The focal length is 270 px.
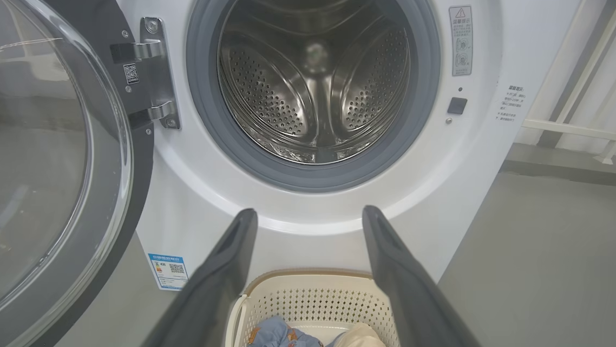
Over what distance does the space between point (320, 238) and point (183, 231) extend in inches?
9.12

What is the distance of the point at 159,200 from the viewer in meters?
0.428

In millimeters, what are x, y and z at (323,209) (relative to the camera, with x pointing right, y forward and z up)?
(28, 457, -61)

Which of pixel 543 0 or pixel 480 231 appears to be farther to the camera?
pixel 480 231

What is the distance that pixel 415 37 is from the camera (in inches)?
12.29

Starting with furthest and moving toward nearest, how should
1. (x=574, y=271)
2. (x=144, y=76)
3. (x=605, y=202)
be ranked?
(x=605, y=202)
(x=574, y=271)
(x=144, y=76)

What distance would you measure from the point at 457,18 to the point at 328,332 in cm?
55.6

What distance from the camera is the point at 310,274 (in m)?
0.499

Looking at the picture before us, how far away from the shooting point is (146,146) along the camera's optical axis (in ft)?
1.086

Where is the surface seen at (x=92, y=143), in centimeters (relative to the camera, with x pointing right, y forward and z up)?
(-20.0, 25.1, 2.7)

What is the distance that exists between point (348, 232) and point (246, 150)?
220mm

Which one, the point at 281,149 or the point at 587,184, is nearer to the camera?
the point at 281,149

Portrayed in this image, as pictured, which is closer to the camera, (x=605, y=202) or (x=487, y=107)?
(x=487, y=107)

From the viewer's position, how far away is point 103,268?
29.2cm

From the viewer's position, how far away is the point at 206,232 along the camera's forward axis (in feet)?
1.513

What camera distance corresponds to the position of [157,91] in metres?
0.331

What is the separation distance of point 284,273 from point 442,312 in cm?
45.2

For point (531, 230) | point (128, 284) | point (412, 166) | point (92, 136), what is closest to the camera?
point (92, 136)

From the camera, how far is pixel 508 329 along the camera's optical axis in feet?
1.832

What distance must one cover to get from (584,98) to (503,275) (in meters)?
1.116

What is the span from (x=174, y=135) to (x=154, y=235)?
195 mm

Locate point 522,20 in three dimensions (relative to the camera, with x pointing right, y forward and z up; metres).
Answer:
(0.243, 0.283, 0.174)

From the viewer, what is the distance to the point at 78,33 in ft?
0.658
